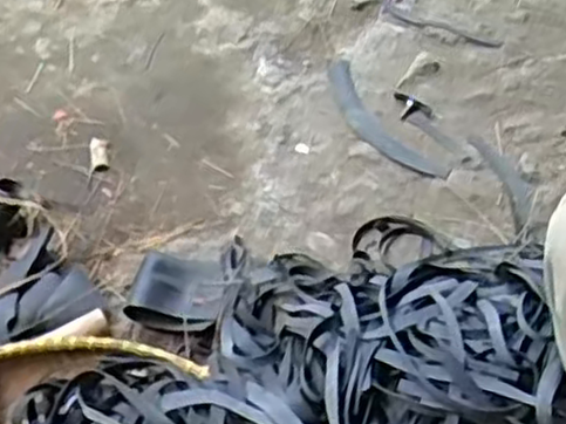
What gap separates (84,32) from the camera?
1.347m

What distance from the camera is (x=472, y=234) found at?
40.82 inches

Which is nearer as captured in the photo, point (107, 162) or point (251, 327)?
point (251, 327)

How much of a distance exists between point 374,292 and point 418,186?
0.226 meters

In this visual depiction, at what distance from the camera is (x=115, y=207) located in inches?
45.80

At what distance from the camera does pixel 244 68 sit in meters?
1.262

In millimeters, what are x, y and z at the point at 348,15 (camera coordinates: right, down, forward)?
(101, -297, 1276)

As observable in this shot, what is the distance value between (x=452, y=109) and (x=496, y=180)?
0.440ft

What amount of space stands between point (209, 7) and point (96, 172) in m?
0.343

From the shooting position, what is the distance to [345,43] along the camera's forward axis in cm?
125.4

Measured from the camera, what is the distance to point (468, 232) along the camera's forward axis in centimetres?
103.9

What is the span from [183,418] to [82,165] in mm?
504

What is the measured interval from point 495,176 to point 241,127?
14.37 inches

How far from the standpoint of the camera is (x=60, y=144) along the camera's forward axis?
1.224 meters

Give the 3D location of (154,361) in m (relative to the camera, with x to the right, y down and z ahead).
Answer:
(-0.135, 0.158, 0.904)

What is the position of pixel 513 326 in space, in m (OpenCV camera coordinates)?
(0.238, 0.117, 0.856)

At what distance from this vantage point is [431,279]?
0.931 meters

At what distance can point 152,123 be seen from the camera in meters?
1.234

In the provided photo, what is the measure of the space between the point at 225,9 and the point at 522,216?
590 millimetres
